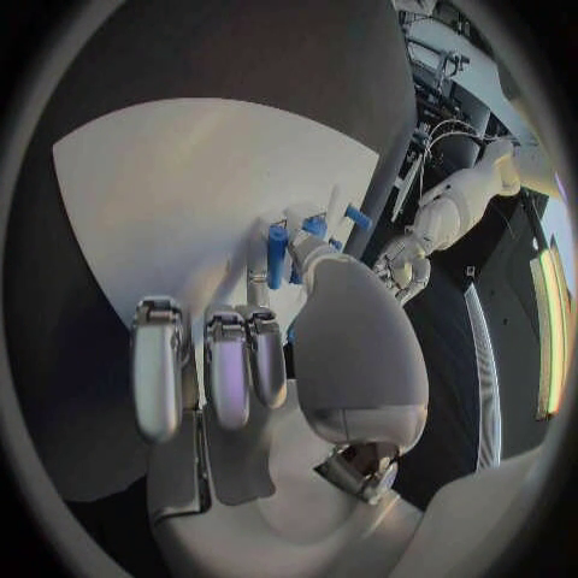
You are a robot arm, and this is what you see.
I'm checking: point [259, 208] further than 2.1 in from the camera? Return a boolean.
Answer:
True
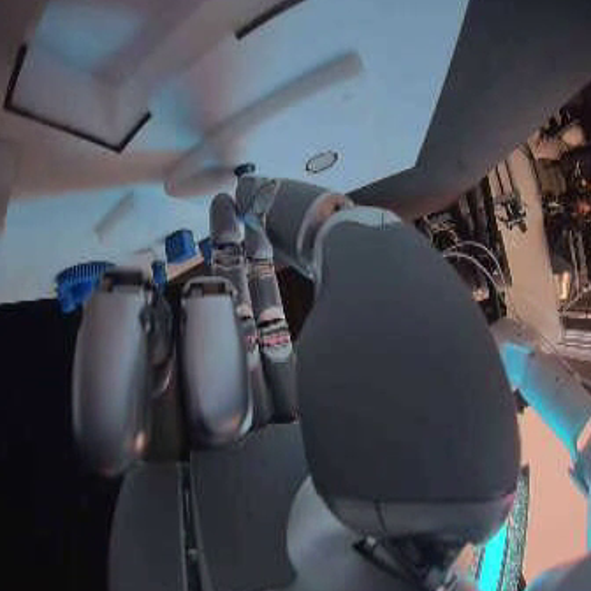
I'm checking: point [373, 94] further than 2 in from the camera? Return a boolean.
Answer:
True
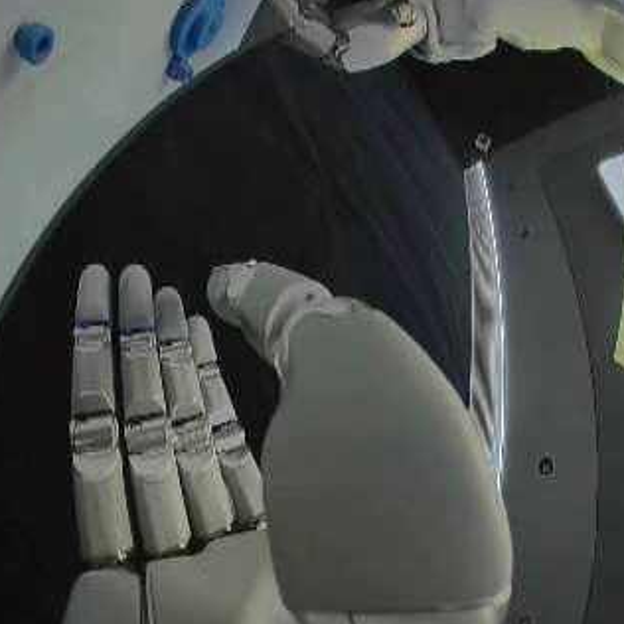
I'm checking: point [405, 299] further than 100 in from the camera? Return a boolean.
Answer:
False
